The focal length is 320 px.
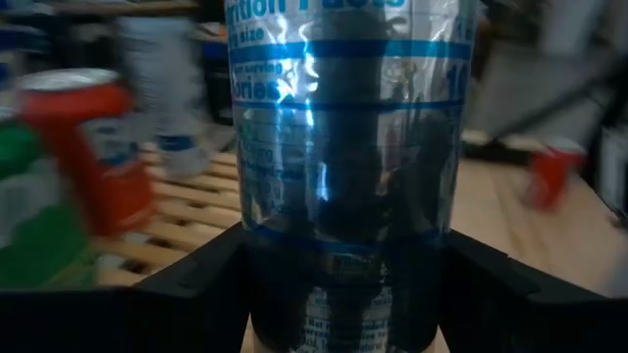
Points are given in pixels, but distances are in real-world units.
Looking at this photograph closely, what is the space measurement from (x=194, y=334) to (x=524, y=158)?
867 millimetres

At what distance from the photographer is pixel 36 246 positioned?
172 mm

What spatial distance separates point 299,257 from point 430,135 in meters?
0.037

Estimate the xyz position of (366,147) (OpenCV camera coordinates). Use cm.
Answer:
(1.0, -0.6, 6.1)

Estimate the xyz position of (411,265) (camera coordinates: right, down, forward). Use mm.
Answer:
(21, 19, 70)

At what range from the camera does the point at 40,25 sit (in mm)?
3012

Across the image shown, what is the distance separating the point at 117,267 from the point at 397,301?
23.4 centimetres

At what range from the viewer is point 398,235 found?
0.067m

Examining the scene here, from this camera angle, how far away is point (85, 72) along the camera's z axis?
237 millimetres

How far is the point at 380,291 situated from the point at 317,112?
0.133ft

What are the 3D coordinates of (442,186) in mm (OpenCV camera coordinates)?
(27, 2, 69)

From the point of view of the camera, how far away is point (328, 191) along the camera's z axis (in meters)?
0.064

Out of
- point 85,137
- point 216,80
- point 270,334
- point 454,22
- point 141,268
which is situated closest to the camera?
point 454,22

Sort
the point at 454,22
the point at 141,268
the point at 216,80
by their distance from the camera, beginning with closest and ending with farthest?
the point at 454,22, the point at 141,268, the point at 216,80

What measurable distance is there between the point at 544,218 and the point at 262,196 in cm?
66.1

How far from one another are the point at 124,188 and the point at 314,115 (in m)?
0.231

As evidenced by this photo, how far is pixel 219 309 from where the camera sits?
0.066 metres

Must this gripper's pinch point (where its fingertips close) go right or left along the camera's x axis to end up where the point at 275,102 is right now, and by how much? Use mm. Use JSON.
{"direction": "left", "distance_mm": 18}

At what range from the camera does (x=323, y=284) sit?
68 mm

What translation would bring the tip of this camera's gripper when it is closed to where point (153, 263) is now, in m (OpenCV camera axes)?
(-0.133, 0.044, 0.129)

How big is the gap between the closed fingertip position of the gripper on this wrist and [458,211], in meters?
0.541

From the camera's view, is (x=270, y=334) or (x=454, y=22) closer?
(x=454, y=22)

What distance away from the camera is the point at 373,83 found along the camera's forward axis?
0.189 feet

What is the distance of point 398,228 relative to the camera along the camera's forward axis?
0.219ft

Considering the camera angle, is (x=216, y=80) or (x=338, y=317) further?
(x=216, y=80)

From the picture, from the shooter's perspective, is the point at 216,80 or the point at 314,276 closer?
the point at 314,276

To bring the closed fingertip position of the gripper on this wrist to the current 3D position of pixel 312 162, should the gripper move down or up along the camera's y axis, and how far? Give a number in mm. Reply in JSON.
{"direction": "up", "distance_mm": 22}
